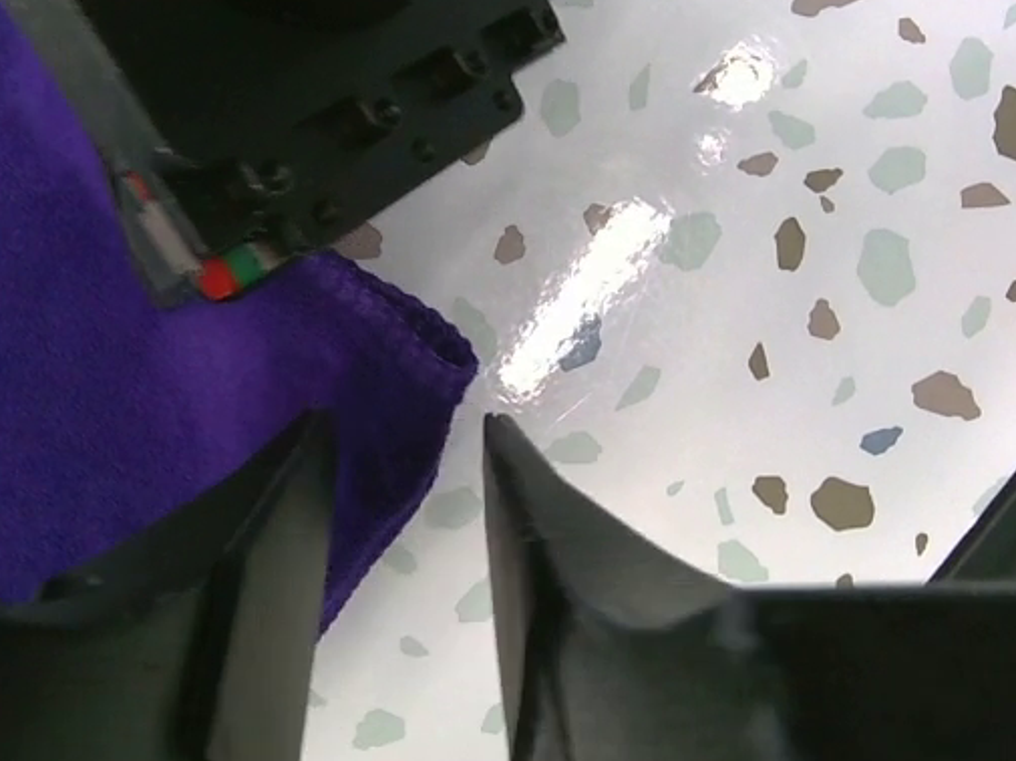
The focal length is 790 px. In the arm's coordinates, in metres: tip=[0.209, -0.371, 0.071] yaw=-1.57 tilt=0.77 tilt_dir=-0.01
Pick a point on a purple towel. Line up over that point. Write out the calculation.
Purple towel: pixel (1, 403)
Going straight down, the gripper lands at: (411, 375)
Error right in the picture ≈ -0.097 m
Error up in the picture ≈ -0.004 m
Picture right, in the arm's axes = (cos(yaw), sin(yaw)) = (cos(-1.57), sin(-1.57)) = (0.001, -1.000)
Picture up, in the arm's axes = (-sin(yaw), cos(yaw)) = (1.000, 0.001)
Move = error right × picture right + error up × picture up = -0.097 × (0.001, -1.000) + (-0.004) × (1.000, 0.001) = (-0.004, 0.097) m
New position = tip + move = (0.209, -0.371) + (-0.004, 0.097) = (0.205, -0.274) m
Length of the move = √((-0.004)² + 0.097²) = 0.097 m
Already lined up (within 0.02 m)? 0.097 ≥ 0.02, so no
